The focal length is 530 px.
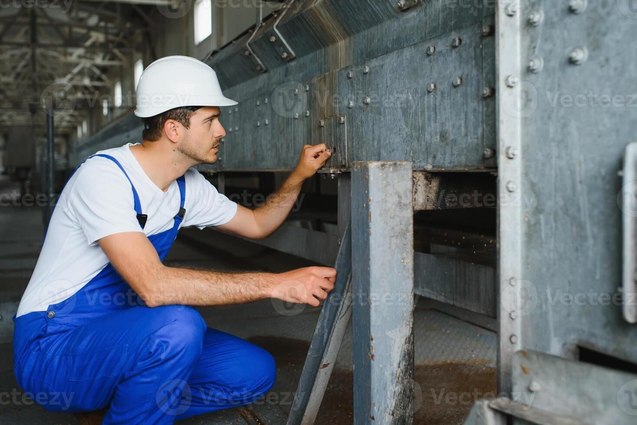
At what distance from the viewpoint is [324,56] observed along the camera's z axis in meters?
2.23

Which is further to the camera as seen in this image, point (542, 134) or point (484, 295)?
point (484, 295)

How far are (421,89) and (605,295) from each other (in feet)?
2.57

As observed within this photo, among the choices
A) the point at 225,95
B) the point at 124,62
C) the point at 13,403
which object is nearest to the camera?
the point at 13,403

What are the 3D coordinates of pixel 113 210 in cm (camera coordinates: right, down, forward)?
(-65, -1, 169)

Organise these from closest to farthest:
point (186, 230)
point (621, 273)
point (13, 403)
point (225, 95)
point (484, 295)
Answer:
point (621, 273) < point (484, 295) < point (13, 403) < point (225, 95) < point (186, 230)

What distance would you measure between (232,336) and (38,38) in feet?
53.6

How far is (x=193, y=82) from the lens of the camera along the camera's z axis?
194 cm

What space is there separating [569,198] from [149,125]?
1.45 metres

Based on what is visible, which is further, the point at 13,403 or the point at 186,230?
the point at 186,230

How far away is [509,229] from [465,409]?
1222 millimetres

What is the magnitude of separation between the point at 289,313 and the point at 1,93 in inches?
879

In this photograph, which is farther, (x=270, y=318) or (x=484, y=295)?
(x=270, y=318)

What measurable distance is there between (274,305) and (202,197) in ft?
5.52

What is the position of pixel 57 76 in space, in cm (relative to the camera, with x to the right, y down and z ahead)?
(-926, -482, 1894)

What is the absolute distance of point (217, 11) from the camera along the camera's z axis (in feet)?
20.1

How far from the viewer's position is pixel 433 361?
108 inches

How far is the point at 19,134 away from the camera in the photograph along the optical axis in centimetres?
1491

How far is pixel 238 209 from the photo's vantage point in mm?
2328

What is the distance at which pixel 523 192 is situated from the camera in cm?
123

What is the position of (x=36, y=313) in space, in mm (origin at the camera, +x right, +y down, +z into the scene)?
(-930, 333, 1764)

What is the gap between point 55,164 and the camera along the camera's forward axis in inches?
688

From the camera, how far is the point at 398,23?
1.73 meters
